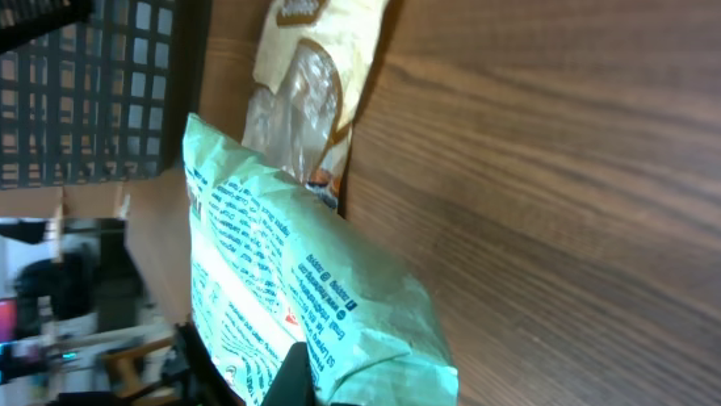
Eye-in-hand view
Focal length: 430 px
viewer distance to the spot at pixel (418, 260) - 0.252 m
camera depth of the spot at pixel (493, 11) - 0.216 m
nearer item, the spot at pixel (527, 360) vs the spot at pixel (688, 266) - the spot at pixel (688, 266)
